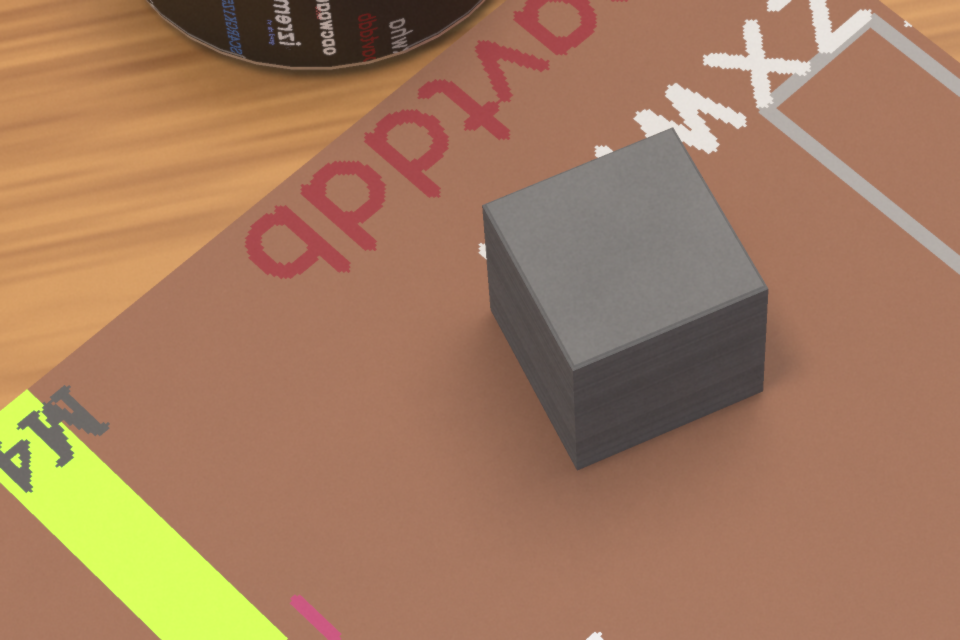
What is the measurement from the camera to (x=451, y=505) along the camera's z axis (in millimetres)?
643

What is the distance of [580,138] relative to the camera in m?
0.683

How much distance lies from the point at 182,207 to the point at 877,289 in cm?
13.3

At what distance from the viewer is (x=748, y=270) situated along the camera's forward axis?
0.622 metres

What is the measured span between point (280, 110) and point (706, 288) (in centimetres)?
11.0

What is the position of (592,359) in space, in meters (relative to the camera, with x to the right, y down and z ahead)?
(0.020, 0.007, 0.614)

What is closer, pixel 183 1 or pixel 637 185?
pixel 637 185

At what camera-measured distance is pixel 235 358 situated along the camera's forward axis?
661 millimetres

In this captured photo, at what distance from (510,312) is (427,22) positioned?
0.232 feet

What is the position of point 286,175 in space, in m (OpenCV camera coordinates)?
(-0.037, -0.028, 0.682)

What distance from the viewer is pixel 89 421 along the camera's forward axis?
65.5cm

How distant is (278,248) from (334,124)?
1.18 inches

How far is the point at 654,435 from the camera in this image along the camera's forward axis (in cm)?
64.7

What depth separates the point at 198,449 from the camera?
65.1 centimetres

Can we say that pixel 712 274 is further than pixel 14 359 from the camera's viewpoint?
No

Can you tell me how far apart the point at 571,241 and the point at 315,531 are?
7.1 centimetres

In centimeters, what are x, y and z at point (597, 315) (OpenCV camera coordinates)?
(2.1, -0.1, 61.8)

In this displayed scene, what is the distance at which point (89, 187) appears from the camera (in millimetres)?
682

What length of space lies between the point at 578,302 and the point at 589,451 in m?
0.034

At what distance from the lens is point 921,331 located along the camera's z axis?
65.8 cm

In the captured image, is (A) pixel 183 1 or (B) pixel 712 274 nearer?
(B) pixel 712 274
